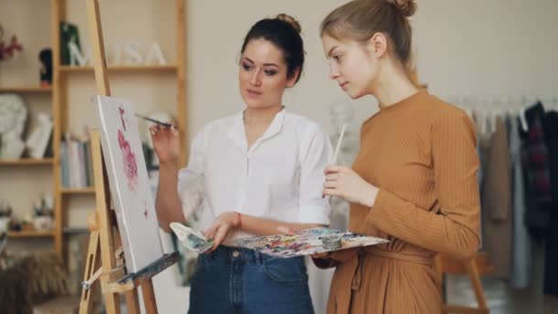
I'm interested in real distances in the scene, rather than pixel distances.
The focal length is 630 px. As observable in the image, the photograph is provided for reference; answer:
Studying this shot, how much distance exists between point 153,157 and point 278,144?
8.16 ft

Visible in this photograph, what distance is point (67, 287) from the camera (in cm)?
373

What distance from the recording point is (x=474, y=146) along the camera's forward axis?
4.25ft

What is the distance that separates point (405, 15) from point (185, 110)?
2.69m

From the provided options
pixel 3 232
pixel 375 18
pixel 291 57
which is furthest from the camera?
pixel 3 232

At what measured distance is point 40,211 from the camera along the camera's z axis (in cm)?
411

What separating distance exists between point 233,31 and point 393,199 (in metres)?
3.08

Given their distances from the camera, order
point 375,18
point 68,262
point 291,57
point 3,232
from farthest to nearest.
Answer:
1. point 68,262
2. point 3,232
3. point 291,57
4. point 375,18

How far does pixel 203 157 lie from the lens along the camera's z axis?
1753 millimetres

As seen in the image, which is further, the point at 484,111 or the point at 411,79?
the point at 484,111

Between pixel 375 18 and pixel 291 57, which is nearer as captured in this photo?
pixel 375 18

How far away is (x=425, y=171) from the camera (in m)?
1.34

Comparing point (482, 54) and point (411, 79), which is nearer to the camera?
point (411, 79)

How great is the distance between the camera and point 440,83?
419cm

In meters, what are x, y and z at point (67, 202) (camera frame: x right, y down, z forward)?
(-1.40, 0.30, 4.19)

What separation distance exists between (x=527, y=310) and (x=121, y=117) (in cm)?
351

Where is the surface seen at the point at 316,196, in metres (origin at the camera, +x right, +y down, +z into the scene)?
(0.10, 0.10, 1.64)

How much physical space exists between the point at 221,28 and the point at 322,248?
10.2ft

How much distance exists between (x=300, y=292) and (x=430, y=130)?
547mm

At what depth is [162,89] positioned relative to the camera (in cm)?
421

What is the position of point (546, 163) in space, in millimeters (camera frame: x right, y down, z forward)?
(1502, 34, 3537)

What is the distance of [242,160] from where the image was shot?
1677mm

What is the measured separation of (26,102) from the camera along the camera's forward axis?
4220 mm
